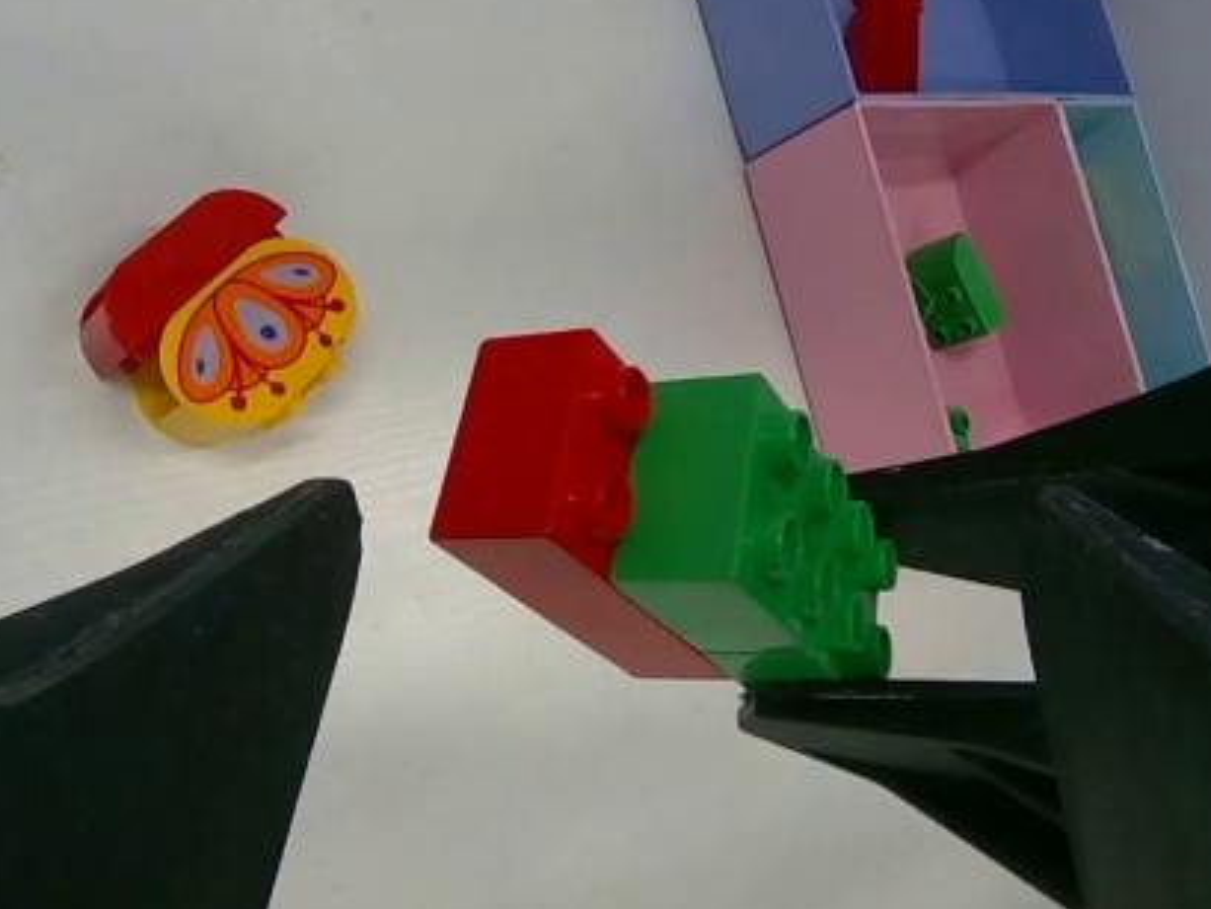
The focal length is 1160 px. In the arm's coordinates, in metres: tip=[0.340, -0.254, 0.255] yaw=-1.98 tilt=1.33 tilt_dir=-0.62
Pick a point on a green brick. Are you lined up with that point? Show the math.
Green brick: at (750, 552)
Going straight down, the gripper lands at: (654, 516)
Offset right in the picture: about 0.010 m
Offset up in the picture: about -0.005 m
Picture right, in the arm's axes = (cos(yaw), sin(yaw)) = (cos(-1.98), sin(-1.98)) = (-0.398, -0.917)
Picture up, in the arm's axes = (-sin(yaw), cos(yaw)) = (0.917, -0.398)
Move = offset right * picture right + offset up * picture up = 0.010 * (-0.398, -0.917) + (-0.005) * (0.917, -0.398) = (-0.009, -0.007) m
Target = tip + move = (0.340, -0.254) + (-0.009, -0.007) = (0.331, -0.261) m
Length of the move = sqrt((-0.009)^2 + (-0.007)^2) = 0.011 m
Lined up (within 0.02 m)? 0.011 < 0.02, so yes
